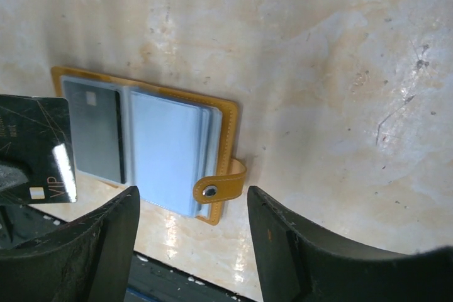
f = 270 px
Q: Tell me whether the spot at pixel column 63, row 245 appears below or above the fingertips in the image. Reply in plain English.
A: The spot at pixel column 63, row 245 appears below the fingertips in the image.
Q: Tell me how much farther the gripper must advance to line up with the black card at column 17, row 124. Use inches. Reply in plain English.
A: The approach depth from the fingertips to the black card at column 17, row 124 is about 1.6 inches.
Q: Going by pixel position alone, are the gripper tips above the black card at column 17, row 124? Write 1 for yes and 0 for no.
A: 0.
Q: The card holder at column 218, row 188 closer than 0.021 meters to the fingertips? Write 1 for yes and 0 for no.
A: 0
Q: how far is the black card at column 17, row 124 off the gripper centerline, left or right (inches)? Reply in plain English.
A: The off-center distance of the black card at column 17, row 124 from the gripper centerline is 4.2 inches left.
